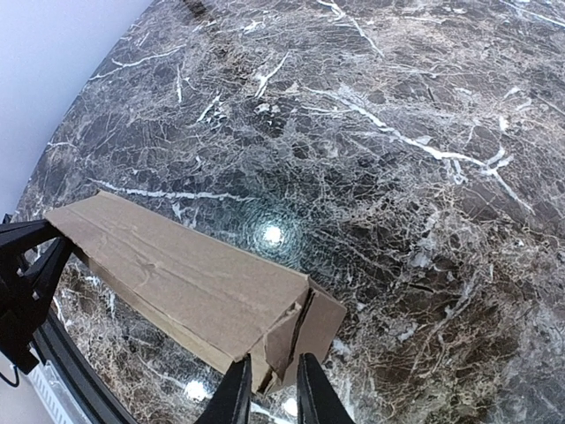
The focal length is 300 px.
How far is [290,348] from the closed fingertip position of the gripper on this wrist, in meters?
0.03

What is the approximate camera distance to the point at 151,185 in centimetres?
31.2

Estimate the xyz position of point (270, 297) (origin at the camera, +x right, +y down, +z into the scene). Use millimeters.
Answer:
(-2, 33, 117)

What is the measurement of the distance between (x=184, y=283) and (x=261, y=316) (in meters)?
0.04

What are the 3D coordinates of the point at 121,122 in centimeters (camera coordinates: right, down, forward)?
(-22.2, -13.1, 38.8)

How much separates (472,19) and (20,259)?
0.74 metres

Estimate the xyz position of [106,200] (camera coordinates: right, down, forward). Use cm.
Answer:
(-11.7, -0.8, 18.8)

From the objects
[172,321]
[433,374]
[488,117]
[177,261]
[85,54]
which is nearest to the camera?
[172,321]

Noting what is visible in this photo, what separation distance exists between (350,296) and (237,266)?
0.10m

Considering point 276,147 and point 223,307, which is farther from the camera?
point 276,147

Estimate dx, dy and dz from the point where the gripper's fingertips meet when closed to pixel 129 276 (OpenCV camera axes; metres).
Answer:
(-0.068, -0.022, 0.034)

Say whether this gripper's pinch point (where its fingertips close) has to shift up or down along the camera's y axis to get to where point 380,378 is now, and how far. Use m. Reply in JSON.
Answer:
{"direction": "down", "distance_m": 0.057}

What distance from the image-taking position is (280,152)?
262 mm

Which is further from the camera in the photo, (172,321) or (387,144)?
(387,144)

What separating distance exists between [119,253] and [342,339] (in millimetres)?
150

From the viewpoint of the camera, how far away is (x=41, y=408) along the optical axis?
0.27 metres

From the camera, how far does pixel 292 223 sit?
234 millimetres

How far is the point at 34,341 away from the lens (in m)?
0.31

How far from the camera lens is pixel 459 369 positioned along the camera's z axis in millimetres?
153

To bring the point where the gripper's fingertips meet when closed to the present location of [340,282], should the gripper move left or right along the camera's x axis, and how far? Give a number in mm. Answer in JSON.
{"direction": "right", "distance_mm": 46}

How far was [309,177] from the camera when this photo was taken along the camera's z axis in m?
0.24

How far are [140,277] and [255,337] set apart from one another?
6.2cm

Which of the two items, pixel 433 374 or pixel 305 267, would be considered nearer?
pixel 433 374

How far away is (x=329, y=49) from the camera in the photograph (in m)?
0.29

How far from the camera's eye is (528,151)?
178 mm

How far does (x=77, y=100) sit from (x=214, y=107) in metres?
0.41

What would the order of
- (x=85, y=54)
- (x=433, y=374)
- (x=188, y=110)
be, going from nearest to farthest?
1. (x=433, y=374)
2. (x=188, y=110)
3. (x=85, y=54)
